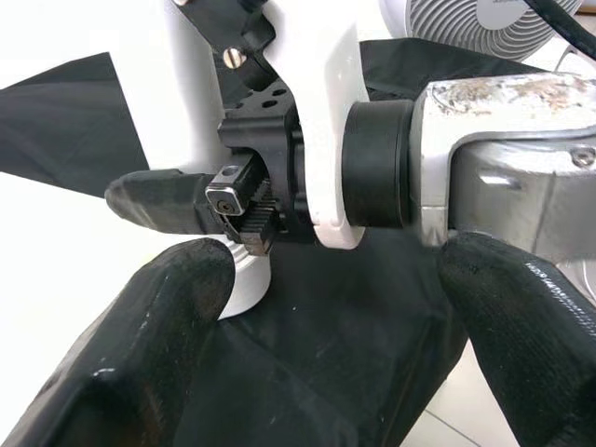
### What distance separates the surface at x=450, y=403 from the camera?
8.2in.

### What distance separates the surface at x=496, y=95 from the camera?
4.0in.

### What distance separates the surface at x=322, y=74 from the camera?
4.1in.

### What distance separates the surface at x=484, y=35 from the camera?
15.1in.

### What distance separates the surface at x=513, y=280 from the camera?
2.8in.

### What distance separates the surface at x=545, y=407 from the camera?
2.4in.

